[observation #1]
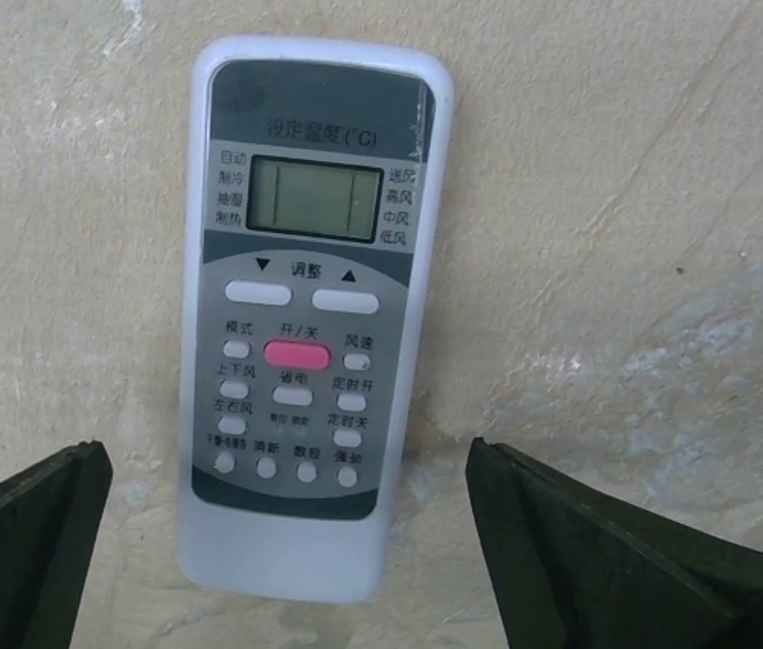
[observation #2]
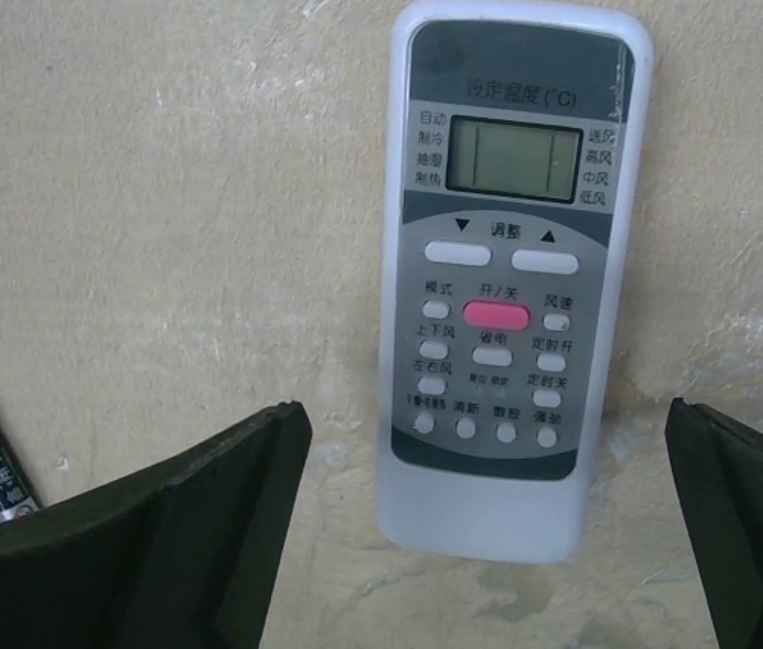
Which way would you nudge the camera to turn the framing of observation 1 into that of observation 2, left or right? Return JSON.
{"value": "left"}

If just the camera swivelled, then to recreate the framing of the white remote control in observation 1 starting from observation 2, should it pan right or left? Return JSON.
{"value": "right"}

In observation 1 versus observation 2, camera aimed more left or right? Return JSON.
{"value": "right"}

